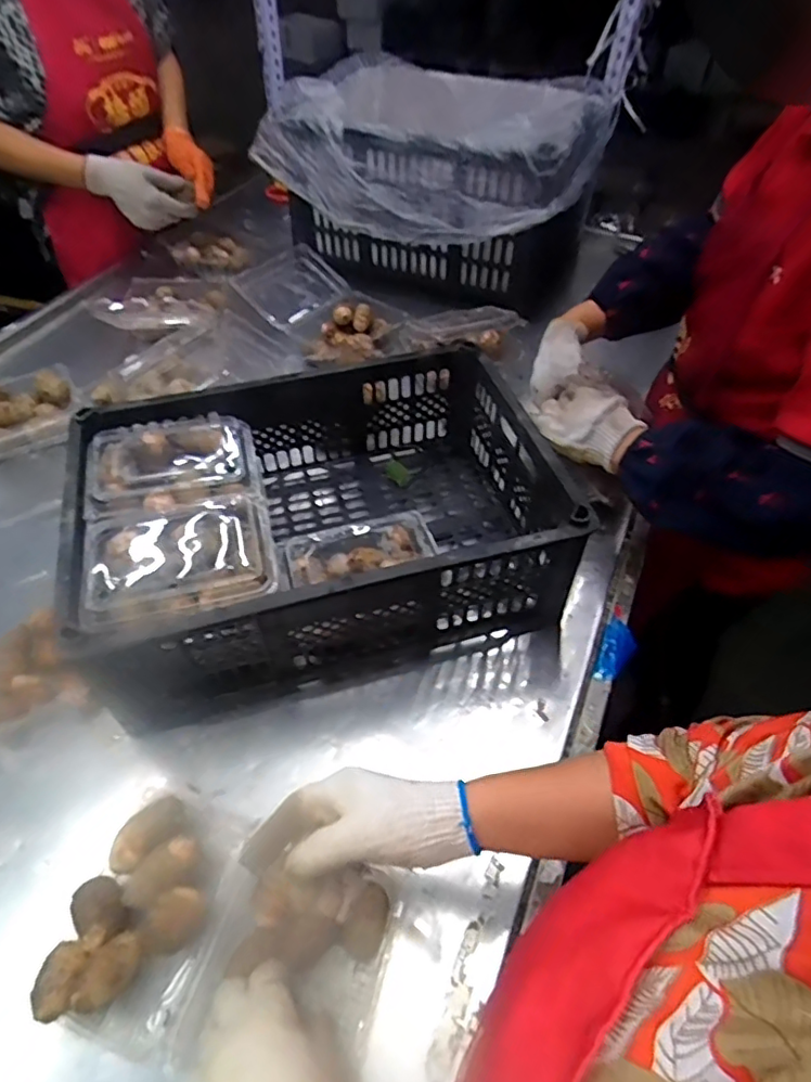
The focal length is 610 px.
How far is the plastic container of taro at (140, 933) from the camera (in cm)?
49.6
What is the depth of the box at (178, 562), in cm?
57.3
